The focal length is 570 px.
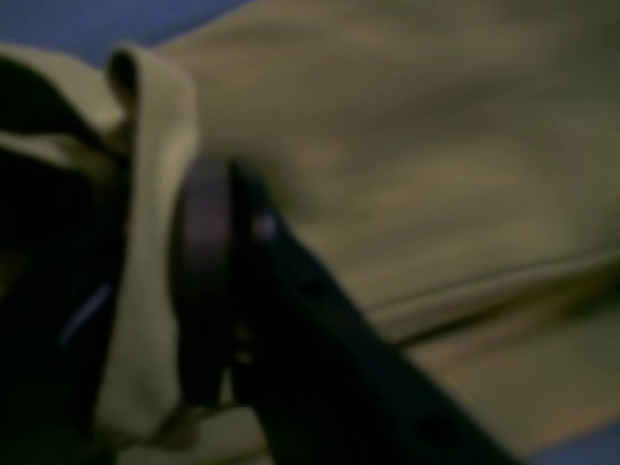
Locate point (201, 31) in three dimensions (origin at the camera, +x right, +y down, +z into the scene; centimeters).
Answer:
(-2.8, -5.2, 14.6)

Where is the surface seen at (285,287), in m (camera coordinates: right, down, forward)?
(-0.004, 0.008, 0.082)

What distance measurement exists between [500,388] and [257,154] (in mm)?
87

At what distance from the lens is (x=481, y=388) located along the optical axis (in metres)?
0.16

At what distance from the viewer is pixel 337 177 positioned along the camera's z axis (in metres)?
0.15

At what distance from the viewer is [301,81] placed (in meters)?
0.14

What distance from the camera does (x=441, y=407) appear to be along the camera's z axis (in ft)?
0.22

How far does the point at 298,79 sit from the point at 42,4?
0.07 metres

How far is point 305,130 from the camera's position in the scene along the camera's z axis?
14.4 centimetres

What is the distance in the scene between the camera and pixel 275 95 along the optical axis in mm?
142

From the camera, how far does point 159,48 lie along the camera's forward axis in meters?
0.15

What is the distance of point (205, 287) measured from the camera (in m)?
0.09

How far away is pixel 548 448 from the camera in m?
0.16

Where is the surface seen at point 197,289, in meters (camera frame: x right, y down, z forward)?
(-0.019, 0.010, 0.094)
